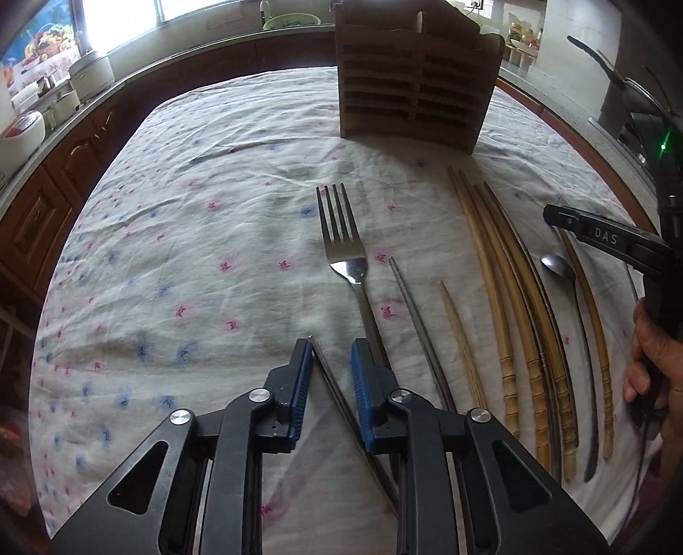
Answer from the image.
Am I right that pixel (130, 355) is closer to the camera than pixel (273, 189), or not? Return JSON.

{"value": true}

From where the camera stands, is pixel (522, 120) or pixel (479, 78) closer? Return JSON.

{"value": "pixel (479, 78)"}

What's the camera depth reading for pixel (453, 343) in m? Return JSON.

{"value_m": 0.126}

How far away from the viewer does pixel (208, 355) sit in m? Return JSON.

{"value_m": 0.125}

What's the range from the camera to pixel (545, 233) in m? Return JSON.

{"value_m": 0.168}

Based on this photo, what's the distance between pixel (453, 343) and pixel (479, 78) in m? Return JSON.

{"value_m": 0.226}

